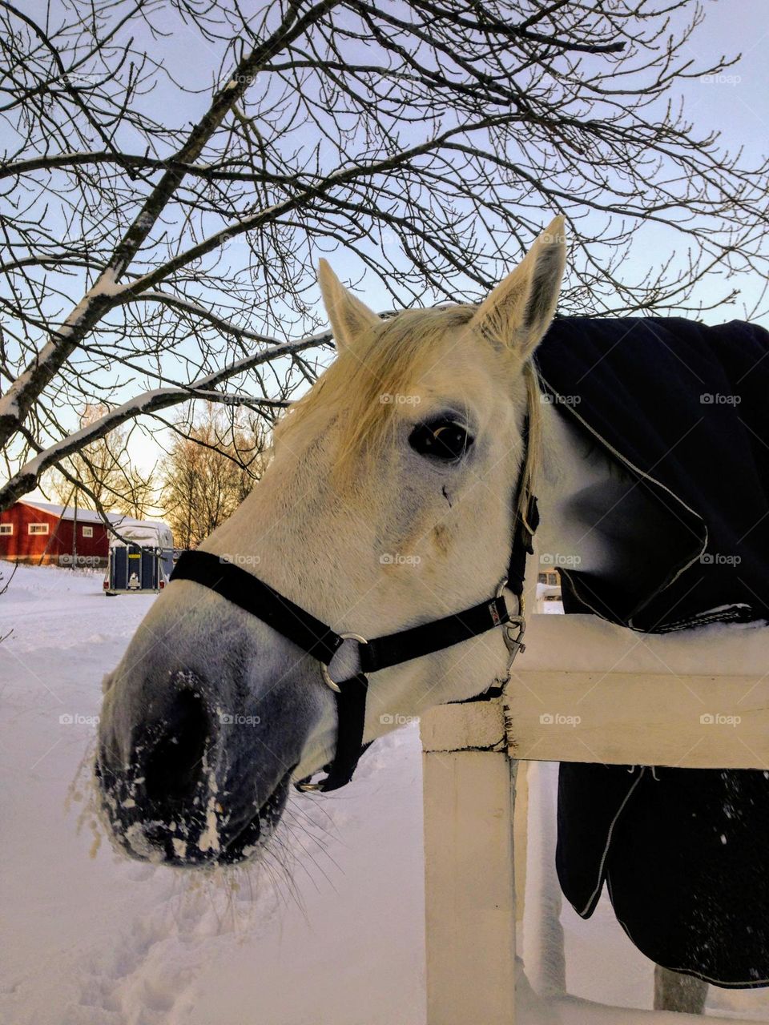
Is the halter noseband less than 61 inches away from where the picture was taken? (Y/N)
Y
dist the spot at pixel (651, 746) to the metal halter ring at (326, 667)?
13.0 inches
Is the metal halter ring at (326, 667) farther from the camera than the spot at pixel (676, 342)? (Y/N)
N
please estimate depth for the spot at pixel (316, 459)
27.5 inches
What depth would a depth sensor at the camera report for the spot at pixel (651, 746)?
27.2 inches
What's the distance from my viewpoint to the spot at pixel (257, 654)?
24.8 inches
